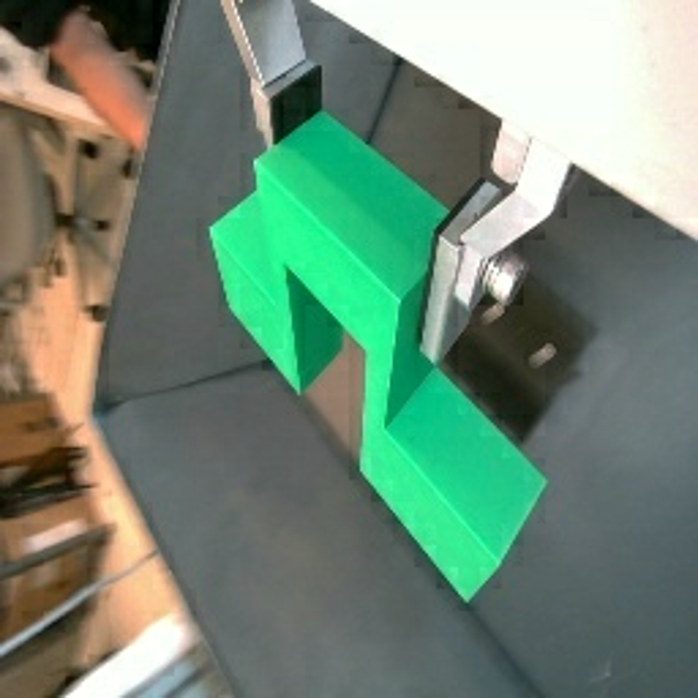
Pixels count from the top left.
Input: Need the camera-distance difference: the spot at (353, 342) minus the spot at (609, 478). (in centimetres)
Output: 13.5
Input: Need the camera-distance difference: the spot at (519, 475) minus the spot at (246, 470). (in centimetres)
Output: -34.3
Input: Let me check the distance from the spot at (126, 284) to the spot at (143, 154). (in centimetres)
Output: 11.5
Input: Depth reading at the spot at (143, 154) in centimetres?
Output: 44.6
